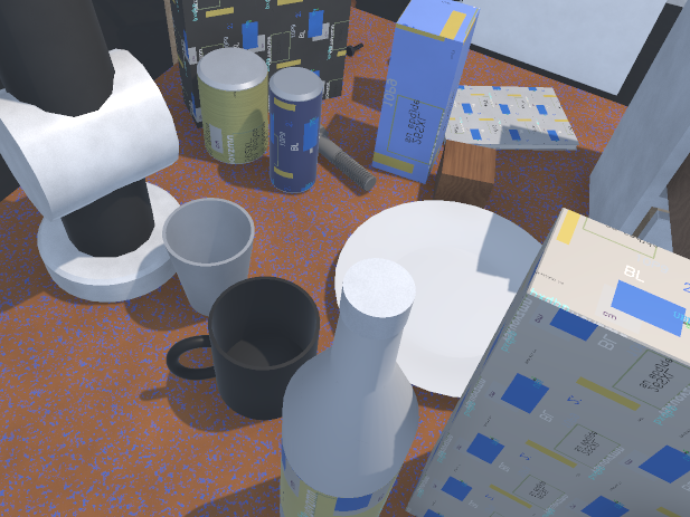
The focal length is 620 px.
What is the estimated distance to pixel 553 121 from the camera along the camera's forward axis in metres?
0.81

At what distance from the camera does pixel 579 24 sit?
2.15m

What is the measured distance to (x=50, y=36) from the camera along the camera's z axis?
424 mm

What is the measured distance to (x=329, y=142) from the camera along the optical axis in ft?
2.36

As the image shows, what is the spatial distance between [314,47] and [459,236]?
0.29 meters

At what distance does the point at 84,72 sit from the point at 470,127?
48.4 cm

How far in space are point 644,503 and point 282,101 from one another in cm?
45.0

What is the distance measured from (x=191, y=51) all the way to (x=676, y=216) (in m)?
0.51

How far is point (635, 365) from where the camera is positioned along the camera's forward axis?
0.836 feet

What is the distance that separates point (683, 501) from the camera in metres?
0.30

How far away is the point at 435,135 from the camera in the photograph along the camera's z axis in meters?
0.67

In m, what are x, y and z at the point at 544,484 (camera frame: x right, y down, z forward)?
(0.116, 0.131, 0.357)

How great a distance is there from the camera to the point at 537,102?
0.83 m

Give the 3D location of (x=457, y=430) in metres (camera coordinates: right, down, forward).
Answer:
(0.066, 0.101, 0.362)

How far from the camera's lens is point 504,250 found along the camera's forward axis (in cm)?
65.9

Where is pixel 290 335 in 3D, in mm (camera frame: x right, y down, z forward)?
(-50, 71, 570)
